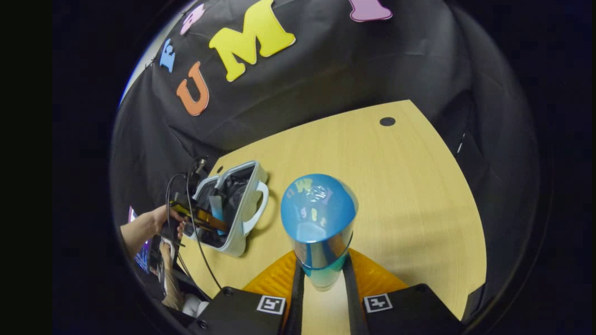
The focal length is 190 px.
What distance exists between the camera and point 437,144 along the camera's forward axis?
1.118 feet

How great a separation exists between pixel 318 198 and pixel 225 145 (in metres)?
1.065

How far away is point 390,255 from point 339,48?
2.156 ft

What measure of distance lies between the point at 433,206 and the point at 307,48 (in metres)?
0.632

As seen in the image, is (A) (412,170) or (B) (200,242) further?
(B) (200,242)

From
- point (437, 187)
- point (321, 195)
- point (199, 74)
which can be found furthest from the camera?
point (199, 74)

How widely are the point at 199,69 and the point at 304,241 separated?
96.9 cm

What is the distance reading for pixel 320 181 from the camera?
0.086m

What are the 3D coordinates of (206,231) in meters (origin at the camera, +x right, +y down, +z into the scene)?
(-0.314, 0.234, 0.500)

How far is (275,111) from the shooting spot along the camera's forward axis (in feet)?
2.406

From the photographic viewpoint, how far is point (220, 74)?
645 millimetres

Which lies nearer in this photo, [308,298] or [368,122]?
[308,298]

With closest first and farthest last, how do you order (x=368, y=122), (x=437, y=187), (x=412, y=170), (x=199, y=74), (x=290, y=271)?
(x=290, y=271) → (x=437, y=187) → (x=412, y=170) → (x=368, y=122) → (x=199, y=74)

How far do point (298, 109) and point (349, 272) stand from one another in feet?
2.277

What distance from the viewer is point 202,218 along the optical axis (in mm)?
400

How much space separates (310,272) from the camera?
102 mm

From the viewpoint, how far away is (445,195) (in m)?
0.246

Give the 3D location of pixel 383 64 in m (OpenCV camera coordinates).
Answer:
(0.270, -0.403, 0.450)

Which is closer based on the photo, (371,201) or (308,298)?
(308,298)

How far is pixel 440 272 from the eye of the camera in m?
0.156

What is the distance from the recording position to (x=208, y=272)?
0.416 metres

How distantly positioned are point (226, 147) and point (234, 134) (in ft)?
0.543

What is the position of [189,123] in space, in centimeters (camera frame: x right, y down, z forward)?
(-72.4, -32.9, 97.1)
